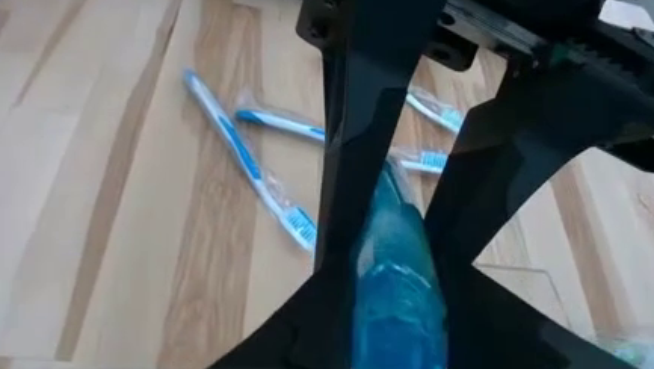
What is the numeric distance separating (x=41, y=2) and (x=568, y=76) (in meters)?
0.439

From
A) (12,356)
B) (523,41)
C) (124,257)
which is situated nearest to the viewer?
(523,41)

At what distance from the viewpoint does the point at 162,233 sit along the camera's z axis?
1.063 ft

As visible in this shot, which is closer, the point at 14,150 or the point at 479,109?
the point at 479,109

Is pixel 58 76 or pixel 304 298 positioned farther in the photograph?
pixel 58 76

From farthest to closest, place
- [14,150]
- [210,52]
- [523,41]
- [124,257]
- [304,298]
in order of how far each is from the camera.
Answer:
[210,52] > [14,150] > [124,257] > [523,41] > [304,298]

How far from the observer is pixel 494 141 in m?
0.130

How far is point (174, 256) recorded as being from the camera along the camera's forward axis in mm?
317

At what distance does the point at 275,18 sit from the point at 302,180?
7.50 inches

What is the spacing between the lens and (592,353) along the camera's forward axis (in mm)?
62

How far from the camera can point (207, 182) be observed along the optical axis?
35.4 cm

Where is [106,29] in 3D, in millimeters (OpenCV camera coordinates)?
(-183, -129, 416)

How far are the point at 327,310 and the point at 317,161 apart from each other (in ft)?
1.036

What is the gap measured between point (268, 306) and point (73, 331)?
0.110 m

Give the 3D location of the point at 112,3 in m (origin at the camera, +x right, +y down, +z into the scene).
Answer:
(-0.186, -0.157, 0.436)

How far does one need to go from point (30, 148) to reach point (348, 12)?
0.303 metres

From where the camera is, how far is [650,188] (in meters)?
0.474

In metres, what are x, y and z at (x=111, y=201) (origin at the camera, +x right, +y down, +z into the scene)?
(-0.142, 0.011, 0.328)

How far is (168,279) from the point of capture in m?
0.307

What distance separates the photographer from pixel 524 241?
39.5cm

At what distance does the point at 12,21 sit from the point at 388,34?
0.399m

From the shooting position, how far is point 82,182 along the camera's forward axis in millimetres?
331
